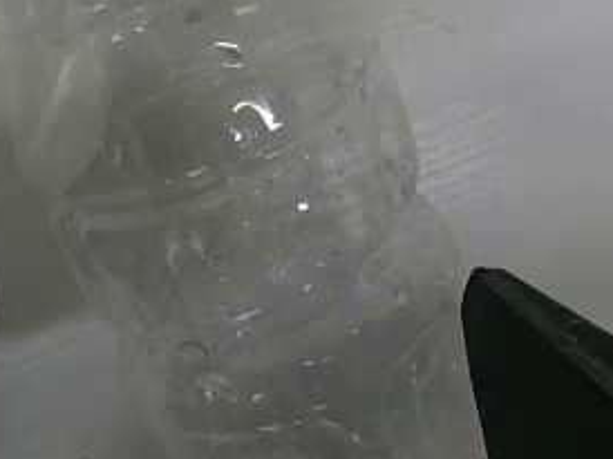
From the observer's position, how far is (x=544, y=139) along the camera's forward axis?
215 millimetres

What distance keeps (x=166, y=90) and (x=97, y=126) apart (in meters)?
0.015

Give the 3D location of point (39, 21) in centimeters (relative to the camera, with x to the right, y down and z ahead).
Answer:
(-5.0, -3.9, 16.1)

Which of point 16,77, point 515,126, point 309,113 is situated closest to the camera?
point 16,77

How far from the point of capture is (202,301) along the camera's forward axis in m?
0.185

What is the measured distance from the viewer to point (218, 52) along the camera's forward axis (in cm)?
17.4

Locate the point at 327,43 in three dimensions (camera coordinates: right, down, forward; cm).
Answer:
(0.4, -4.0, 18.6)

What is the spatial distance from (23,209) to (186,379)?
0.051 metres

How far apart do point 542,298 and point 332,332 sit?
79mm

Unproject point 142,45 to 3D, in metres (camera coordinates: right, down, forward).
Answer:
(-0.032, -0.036, 0.168)

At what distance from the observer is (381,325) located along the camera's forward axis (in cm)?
20.6

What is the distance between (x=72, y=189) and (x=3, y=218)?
0.015 metres

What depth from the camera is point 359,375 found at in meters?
0.207

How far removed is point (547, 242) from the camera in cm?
22.3

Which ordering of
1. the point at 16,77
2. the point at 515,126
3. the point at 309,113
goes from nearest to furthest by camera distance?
1. the point at 16,77
2. the point at 309,113
3. the point at 515,126

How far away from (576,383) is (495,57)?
11.7 cm

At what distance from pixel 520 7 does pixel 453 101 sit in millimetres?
27

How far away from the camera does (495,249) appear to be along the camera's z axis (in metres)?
0.217

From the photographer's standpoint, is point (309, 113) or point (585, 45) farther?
point (585, 45)

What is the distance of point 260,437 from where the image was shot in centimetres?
20.2

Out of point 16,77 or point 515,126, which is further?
point 515,126

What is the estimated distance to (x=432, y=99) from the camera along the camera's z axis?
20.0cm

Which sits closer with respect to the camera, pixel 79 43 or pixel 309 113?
pixel 79 43
